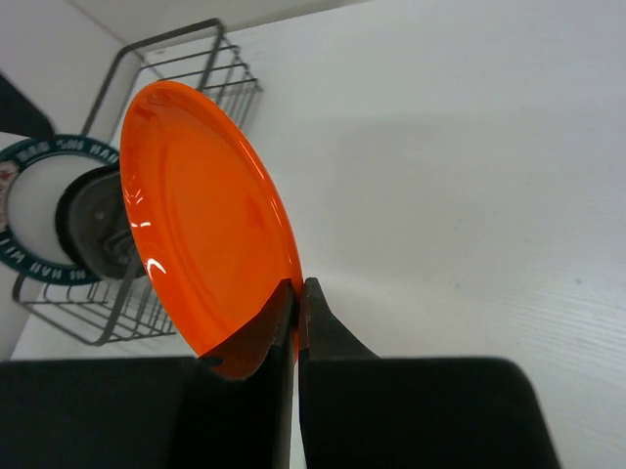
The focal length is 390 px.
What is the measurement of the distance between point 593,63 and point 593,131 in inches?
2.67

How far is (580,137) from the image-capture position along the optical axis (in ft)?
1.040

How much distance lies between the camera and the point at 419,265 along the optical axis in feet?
1.162

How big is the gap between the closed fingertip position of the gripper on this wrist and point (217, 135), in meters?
0.073

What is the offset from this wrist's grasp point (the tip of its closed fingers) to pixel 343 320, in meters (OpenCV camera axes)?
(0.033, 0.062, 0.226)

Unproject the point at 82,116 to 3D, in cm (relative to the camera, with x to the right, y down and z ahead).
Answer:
(-46.8, -24.3, 77.1)

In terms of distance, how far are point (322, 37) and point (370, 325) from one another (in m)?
0.396

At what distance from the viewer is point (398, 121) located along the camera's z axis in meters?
0.417

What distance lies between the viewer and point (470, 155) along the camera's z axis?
0.361 meters

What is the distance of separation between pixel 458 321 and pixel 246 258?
8.46 inches

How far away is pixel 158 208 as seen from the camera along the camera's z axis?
0.724 ft

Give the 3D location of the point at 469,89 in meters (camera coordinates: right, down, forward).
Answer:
(0.155, -0.149, 0.385)

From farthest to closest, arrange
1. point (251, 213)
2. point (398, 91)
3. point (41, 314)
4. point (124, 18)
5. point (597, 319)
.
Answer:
point (124, 18) → point (41, 314) → point (398, 91) → point (597, 319) → point (251, 213)

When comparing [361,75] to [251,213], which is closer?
[251,213]

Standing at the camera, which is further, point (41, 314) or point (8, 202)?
point (41, 314)

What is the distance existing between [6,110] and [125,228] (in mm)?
263

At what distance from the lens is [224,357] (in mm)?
77

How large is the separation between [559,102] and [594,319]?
188 millimetres

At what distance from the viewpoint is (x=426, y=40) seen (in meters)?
0.432

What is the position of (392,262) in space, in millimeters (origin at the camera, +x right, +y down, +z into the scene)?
(74, 24, 368)

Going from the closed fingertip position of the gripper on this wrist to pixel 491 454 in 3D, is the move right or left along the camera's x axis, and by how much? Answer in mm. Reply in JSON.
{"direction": "right", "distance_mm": 18}

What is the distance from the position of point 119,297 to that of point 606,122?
47.0 cm

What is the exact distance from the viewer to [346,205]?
0.416m

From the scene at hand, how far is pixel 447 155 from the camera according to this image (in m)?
0.374

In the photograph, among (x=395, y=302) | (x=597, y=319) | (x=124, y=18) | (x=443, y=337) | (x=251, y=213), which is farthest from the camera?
(x=124, y=18)

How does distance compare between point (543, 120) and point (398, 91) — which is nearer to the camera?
point (543, 120)

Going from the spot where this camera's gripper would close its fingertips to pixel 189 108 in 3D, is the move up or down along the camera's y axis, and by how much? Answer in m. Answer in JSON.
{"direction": "up", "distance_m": 0.073}
